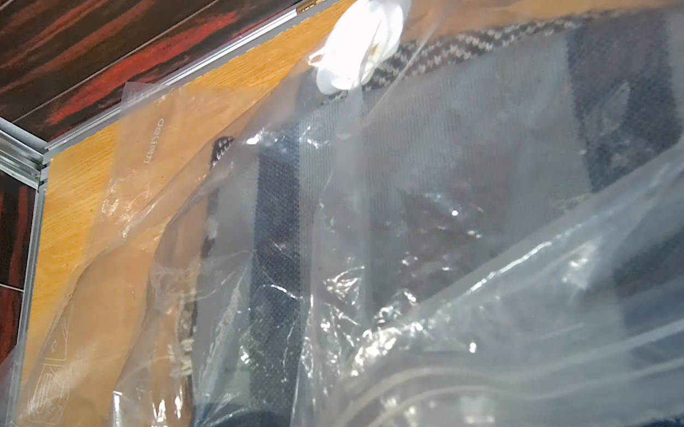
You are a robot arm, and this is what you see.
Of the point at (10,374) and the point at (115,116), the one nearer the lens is the point at (10,374).
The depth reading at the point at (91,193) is 45.0 centimetres.
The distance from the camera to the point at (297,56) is 41.6 centimetres.
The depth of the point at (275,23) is 45.3 centimetres.
